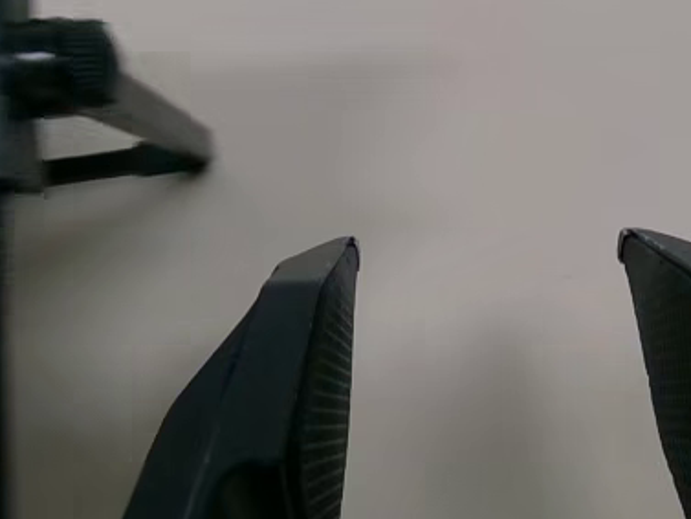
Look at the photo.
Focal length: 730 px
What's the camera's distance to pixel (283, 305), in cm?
7.7
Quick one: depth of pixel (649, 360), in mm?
94
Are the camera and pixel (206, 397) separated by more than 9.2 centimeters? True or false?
False.
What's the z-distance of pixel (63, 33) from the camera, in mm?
112
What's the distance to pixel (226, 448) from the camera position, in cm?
6.4
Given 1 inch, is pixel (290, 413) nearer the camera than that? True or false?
False.
